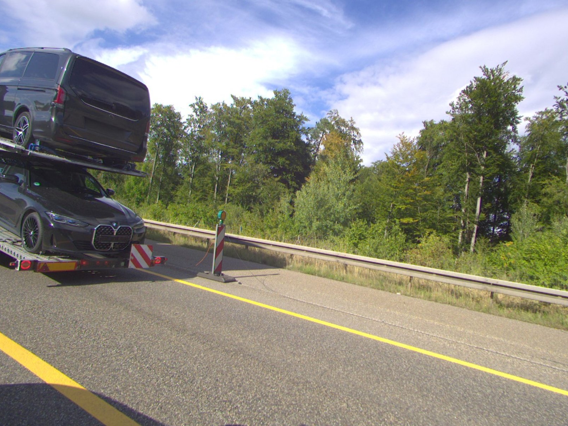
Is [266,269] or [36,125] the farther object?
[266,269]

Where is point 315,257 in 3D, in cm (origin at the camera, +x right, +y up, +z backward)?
(101, -135, -1092)

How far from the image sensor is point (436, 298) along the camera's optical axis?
8.57m

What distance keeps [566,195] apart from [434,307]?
32.8m

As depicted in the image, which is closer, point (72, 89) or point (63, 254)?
point (63, 254)

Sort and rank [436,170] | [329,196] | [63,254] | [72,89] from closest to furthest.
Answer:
[63,254], [72,89], [329,196], [436,170]

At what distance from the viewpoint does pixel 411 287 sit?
938cm

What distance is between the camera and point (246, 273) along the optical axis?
9.08 m

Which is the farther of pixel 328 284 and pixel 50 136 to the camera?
pixel 328 284

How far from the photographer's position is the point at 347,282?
31.4 feet

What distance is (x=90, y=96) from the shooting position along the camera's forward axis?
6.01m

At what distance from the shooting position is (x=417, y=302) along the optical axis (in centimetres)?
796

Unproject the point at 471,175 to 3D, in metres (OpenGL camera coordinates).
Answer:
(27.60, 5.29, -50.28)

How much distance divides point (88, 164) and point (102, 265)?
102 inches

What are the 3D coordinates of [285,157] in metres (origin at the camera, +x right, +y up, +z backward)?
(0.35, 8.95, -59.57)

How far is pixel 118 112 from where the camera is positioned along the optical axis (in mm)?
6451

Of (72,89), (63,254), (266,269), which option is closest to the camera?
(63,254)

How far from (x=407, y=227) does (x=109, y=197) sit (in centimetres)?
3895

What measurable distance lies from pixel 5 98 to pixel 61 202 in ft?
10.6

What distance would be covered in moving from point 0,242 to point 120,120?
2790mm

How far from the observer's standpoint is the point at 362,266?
10.0 metres

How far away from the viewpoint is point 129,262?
254 inches

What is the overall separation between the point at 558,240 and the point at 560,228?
5101mm
